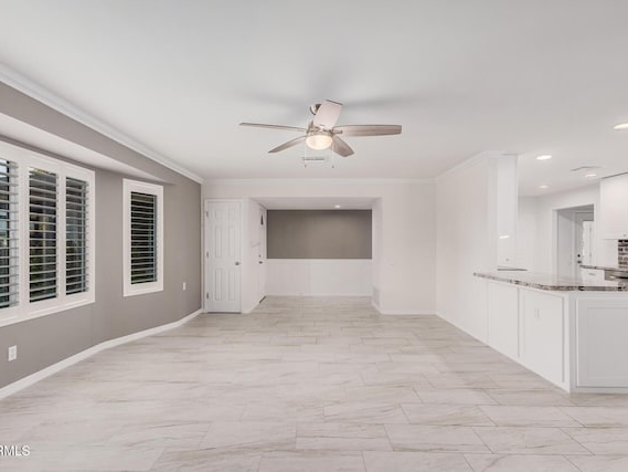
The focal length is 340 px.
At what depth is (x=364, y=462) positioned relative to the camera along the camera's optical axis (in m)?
2.05

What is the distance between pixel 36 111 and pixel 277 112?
1.87m

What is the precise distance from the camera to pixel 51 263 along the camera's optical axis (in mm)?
3363

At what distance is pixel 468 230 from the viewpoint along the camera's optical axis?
16.2ft

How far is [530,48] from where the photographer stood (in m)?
2.03

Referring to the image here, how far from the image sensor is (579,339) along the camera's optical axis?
301 centimetres

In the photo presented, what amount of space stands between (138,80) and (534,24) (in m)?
2.47

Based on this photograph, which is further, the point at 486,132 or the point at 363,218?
the point at 363,218

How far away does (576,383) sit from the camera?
3.01 metres

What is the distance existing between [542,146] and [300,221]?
532 cm

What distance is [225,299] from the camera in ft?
20.5

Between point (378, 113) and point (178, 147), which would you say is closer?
point (378, 113)

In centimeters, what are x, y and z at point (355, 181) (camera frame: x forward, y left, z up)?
(614, -75, 97)

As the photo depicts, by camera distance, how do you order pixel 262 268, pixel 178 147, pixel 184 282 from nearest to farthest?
1. pixel 178 147
2. pixel 184 282
3. pixel 262 268

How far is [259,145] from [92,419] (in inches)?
119

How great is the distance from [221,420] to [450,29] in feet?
9.57

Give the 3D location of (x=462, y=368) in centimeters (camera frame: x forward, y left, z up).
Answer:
(356, -153, -137)

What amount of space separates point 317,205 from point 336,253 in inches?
58.2

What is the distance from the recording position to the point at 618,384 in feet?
9.87

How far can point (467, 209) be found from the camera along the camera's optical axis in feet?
16.3

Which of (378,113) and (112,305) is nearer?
(378,113)

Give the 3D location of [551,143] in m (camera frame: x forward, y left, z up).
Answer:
(3.98, -2.72, 1.06)

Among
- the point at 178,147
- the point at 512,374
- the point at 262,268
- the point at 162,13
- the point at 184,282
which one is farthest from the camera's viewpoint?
the point at 262,268
